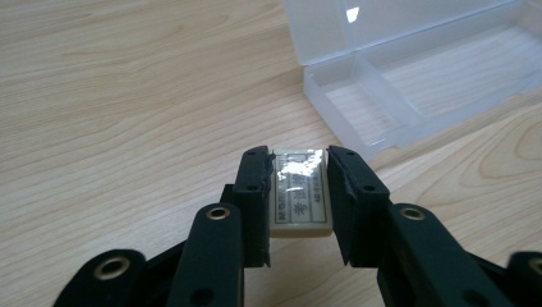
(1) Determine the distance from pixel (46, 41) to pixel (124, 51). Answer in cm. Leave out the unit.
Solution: 7.5
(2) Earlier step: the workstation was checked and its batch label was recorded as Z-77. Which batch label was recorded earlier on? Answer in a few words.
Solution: Z-77
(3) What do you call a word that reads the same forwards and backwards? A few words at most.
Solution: A palindrome
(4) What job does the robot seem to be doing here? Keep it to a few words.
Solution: Moving a small white block, perhaps to the box
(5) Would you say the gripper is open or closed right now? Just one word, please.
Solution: Closed
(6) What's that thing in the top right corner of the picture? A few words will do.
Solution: A clear plastic divided box
